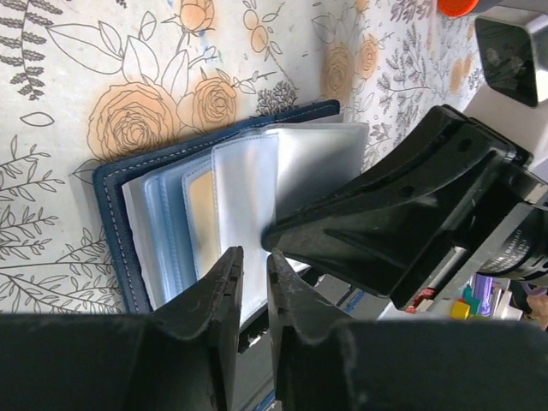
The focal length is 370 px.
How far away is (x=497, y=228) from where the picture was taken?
0.583 feet

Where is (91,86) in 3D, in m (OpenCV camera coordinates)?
(-0.063, -0.041, 0.124)

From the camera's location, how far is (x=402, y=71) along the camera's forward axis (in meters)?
0.32

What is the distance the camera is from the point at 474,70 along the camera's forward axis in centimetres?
48.0

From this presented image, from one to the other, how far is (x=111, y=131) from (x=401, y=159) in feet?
0.47

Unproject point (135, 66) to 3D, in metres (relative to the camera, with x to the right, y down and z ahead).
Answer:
(-0.051, -0.052, 0.134)

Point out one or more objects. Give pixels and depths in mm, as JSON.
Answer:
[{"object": "yellowish card", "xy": [201, 214], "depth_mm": 161}]

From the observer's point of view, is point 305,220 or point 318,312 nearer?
point 318,312

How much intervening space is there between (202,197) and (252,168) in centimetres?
3.1

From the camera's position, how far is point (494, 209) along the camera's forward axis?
18.1 centimetres

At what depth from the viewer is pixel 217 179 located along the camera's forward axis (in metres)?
0.16

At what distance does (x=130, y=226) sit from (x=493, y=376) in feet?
0.43

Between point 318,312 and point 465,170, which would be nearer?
point 318,312

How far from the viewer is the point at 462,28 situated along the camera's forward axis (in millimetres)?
408

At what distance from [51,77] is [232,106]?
0.08 meters

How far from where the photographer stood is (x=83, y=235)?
13.3 centimetres

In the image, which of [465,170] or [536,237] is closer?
[465,170]

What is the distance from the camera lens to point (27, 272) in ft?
0.40
